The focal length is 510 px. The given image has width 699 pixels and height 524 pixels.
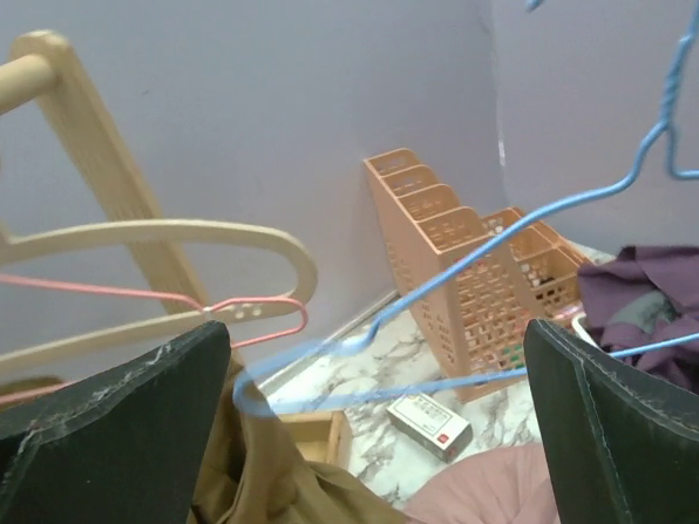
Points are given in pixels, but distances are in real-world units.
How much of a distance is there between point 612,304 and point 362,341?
394 millimetres

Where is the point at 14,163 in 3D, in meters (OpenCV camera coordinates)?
(-0.353, -0.104, 0.575)

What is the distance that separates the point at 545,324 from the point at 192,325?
0.34 metres

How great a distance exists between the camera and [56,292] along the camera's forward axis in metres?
0.65

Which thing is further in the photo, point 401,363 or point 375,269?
point 375,269

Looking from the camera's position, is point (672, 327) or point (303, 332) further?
point (303, 332)

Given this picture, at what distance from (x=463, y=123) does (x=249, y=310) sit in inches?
28.47

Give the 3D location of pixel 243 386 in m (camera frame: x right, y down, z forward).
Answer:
(-0.089, 0.106, 0.440)

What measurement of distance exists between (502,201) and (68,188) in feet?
2.77

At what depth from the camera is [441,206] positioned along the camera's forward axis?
2.455ft

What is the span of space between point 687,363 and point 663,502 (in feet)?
2.14

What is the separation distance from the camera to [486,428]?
69.3 centimetres

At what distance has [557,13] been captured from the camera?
81.6cm

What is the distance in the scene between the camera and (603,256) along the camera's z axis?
3.061 feet

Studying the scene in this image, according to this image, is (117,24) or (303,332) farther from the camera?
(303,332)

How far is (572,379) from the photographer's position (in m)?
0.10

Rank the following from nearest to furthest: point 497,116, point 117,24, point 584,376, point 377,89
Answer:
point 584,376
point 117,24
point 377,89
point 497,116

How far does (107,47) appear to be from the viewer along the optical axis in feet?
1.92

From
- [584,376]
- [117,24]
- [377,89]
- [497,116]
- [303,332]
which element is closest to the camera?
[584,376]

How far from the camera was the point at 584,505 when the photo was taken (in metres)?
0.10

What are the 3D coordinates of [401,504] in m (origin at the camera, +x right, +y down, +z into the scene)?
(0.067, 0.311, 0.640)

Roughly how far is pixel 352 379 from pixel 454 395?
6.87 inches

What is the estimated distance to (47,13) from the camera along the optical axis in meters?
0.55
